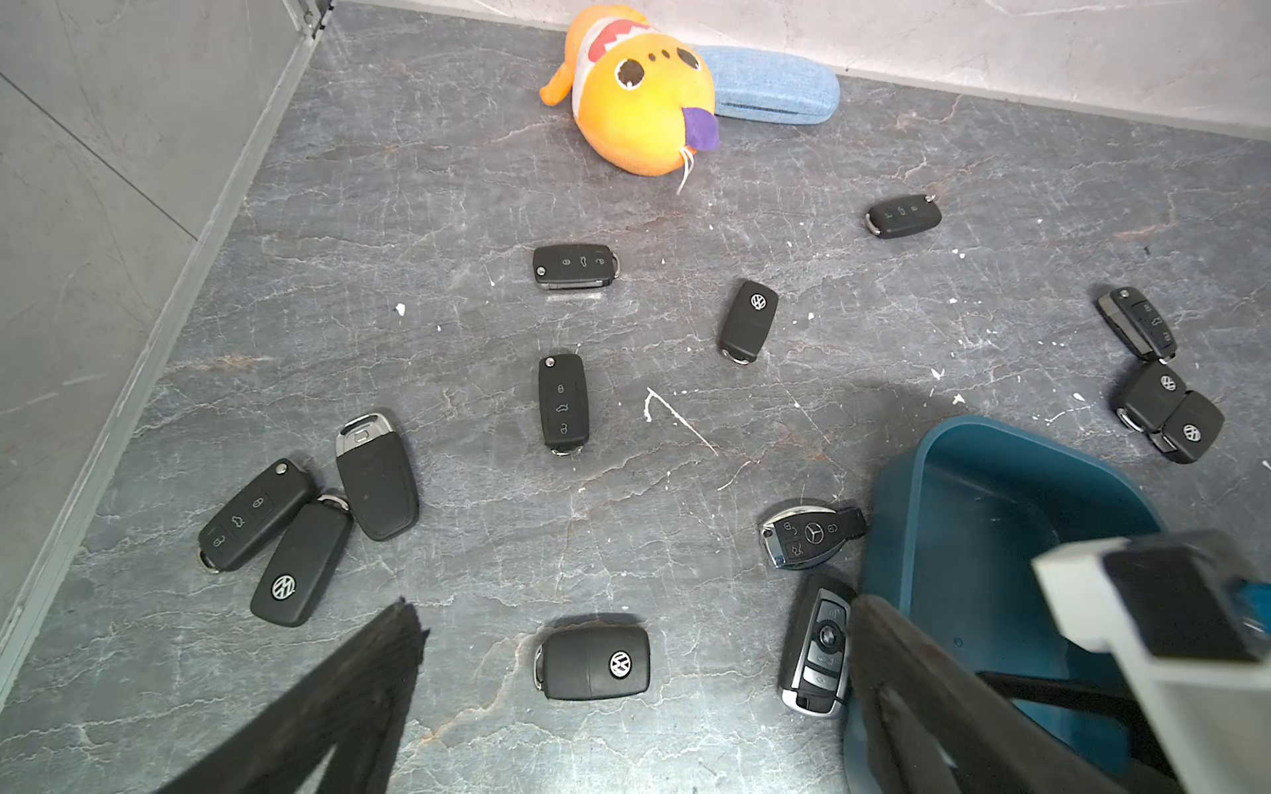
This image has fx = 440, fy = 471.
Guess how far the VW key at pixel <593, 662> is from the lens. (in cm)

26.2cm

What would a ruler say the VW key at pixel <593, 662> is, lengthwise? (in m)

0.069m

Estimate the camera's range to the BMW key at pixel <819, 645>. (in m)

0.274m

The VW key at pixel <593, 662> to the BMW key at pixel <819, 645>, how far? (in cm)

13.9cm

